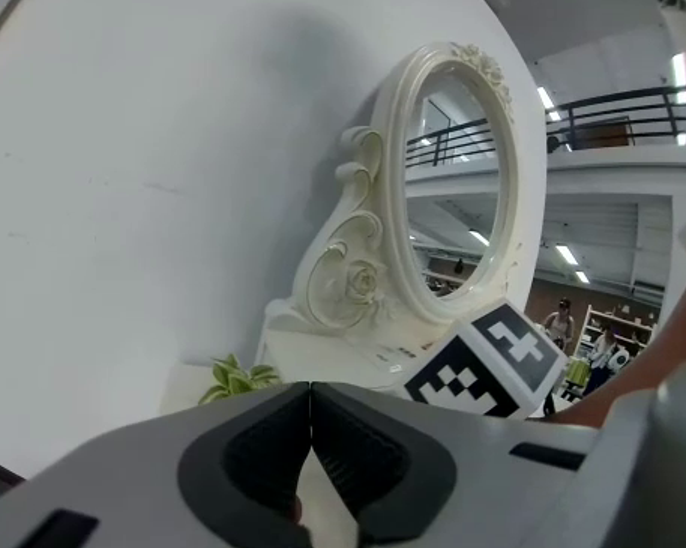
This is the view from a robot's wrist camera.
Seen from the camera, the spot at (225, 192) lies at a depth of 0.31 metres.
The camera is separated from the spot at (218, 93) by 0.27 metres.
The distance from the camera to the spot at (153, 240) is 0.28 metres.
